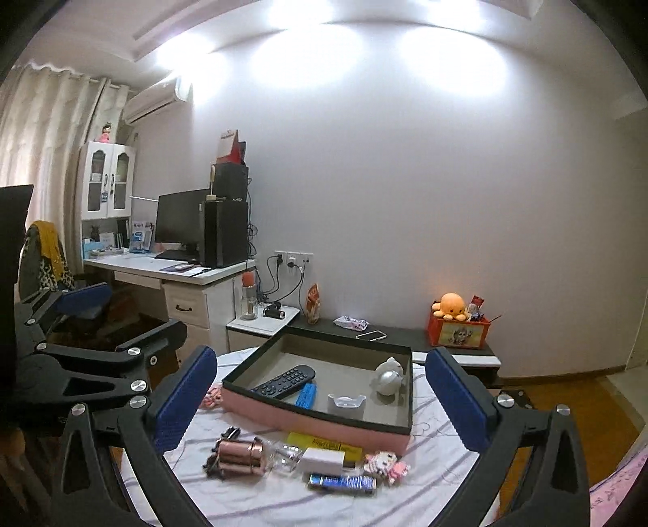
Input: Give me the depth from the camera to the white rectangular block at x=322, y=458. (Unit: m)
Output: 0.232 m
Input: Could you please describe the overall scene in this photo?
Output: This is a brightly lit room with a plain pale wall, a white desk with a computer monitor in the corner, and curtains on the left. In the foreground, a pink and black open box sits on a white marble-patterned surface with assorted small items in and around it. Black gripper arms with blue pads reach in from both sides.
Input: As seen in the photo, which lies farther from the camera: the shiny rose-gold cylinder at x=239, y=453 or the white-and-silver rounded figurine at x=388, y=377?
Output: the white-and-silver rounded figurine
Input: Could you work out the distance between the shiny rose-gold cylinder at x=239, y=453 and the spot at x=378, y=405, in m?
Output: 0.233 m
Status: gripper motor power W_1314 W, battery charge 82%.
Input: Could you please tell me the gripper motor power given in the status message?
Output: The gripper motor power is W_1314 W.
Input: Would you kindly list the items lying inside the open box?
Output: The open box holds a black remote control, a bright blue object, a small white container and a white rounded object.
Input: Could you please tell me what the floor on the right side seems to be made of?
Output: The brown floor on the right seems to be made of wood or a wood-look material.
